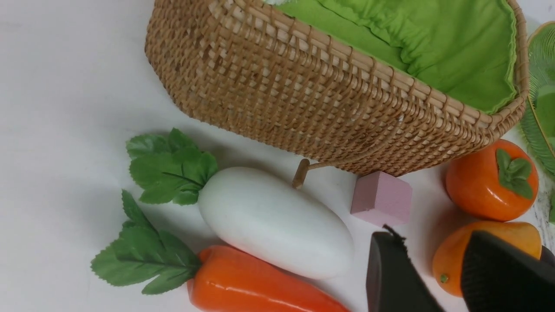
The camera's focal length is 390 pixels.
Quick question, how long is the white radish located at <265, 217>? In cm, please. Just the number.

12.3

Tell me how wide the white radish located at <265, 217> is. In cm, please. Just the number.

5.4

For my lab report, what is the width of the pink cube located at <380, 206>? In cm, please. Just the number.

4.9

What distance separates the carrot located at <237, 284> from the camera? In cm, please. Just the number.

25.2

How far off is the white radish located at <265, 217> from whoever took this picture? In cm, please. Just the number.

26.2

